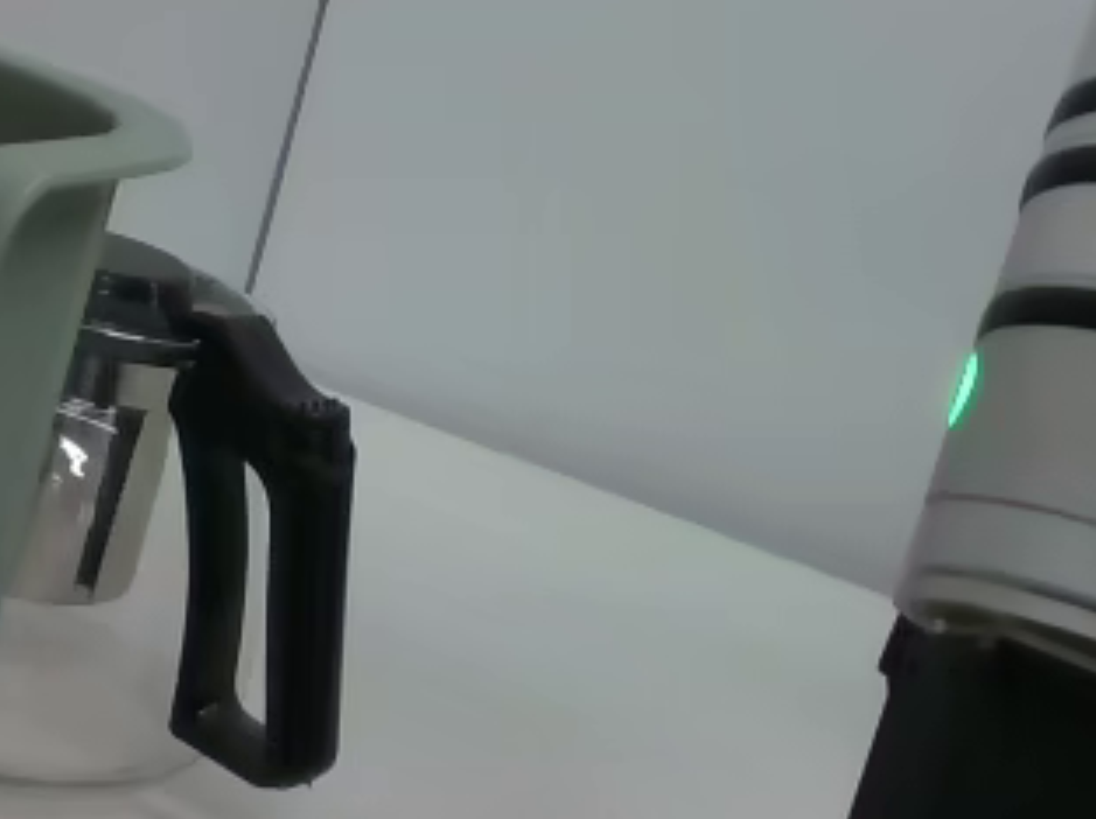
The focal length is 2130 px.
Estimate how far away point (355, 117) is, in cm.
90.7
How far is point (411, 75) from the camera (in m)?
0.898
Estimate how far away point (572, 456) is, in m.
0.904
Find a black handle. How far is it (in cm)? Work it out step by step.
Pixel: (246, 411)
Endpoints: (262, 320), (262, 785)
Size in the image = 785 - 320 = 465 px
Real size ≈ 10.8 cm
Depth = focal length · real size / size in the image = 2130 · 10.8 / 465 = 49.5 cm
